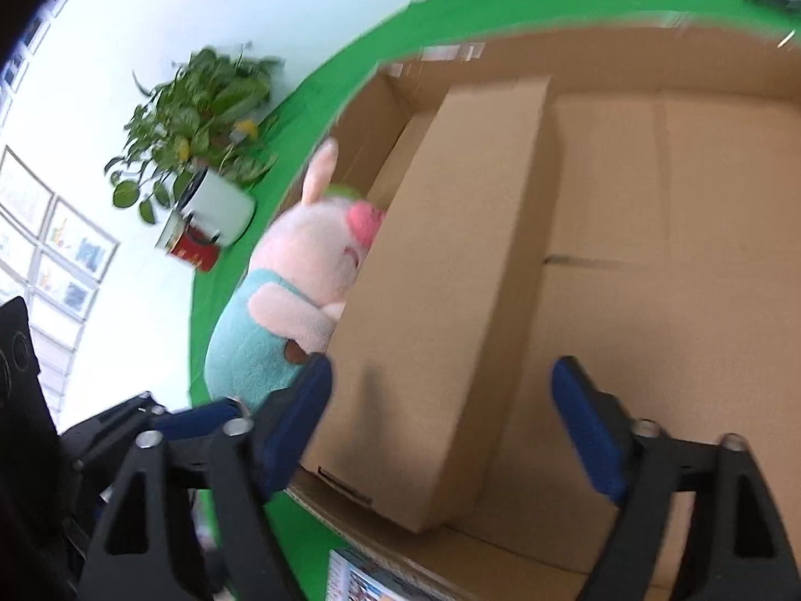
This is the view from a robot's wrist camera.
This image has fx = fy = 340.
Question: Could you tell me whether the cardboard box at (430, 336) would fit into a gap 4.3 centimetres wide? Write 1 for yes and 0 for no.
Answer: 0

